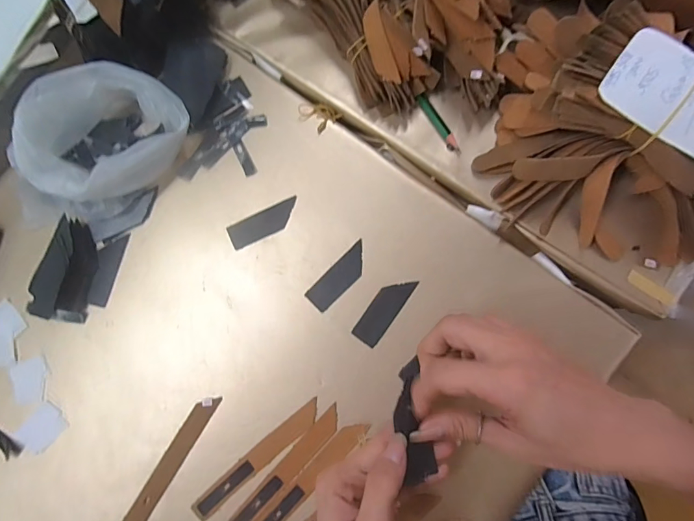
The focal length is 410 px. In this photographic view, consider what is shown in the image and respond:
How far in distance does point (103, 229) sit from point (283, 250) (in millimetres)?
160

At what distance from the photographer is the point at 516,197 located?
0.335m

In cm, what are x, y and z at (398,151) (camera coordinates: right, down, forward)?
(4.4, -9.4, 35.8)

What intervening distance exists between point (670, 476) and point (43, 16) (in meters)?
0.544

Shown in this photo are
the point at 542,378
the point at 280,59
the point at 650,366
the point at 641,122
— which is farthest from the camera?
the point at 650,366

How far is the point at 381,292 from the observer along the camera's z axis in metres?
0.346

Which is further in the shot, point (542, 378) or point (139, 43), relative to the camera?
point (139, 43)

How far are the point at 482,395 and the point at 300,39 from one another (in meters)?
0.327

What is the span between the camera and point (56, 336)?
349 millimetres

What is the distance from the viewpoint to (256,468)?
328mm

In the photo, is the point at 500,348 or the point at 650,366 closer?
the point at 500,348

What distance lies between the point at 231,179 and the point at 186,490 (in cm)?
25.9

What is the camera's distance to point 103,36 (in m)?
0.321

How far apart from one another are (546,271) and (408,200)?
12.6 centimetres

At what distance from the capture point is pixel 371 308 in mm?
345

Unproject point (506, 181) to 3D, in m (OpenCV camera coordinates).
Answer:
(0.126, -0.063, 0.332)

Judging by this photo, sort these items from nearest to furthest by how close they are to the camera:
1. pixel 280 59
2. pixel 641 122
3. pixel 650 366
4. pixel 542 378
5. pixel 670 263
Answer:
pixel 542 378 < pixel 641 122 < pixel 670 263 < pixel 280 59 < pixel 650 366

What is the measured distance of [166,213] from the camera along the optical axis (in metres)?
0.360

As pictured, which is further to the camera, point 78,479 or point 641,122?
point 78,479

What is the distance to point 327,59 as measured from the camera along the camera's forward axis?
36.6cm

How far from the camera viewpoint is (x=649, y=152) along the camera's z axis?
29.4 centimetres

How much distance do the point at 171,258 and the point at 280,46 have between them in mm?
214

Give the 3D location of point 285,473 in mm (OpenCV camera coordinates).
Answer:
(-49, 170, 327)
